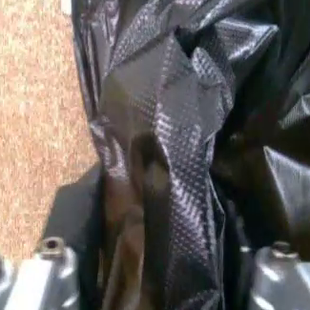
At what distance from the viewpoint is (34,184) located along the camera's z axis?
321 millimetres

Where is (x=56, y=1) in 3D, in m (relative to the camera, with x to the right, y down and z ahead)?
(-0.118, -0.138, 0.370)

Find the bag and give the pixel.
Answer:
(201, 116)

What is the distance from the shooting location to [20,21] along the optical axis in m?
0.352

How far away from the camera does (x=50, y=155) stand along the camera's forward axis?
33.3 centimetres

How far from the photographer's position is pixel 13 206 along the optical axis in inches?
12.22

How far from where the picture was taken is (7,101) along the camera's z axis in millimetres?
330

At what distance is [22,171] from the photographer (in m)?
0.320

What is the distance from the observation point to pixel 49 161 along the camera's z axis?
0.331 m

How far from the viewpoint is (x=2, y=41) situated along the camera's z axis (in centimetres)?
34.1

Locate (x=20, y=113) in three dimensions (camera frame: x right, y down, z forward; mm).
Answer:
(-149, -34, 332)
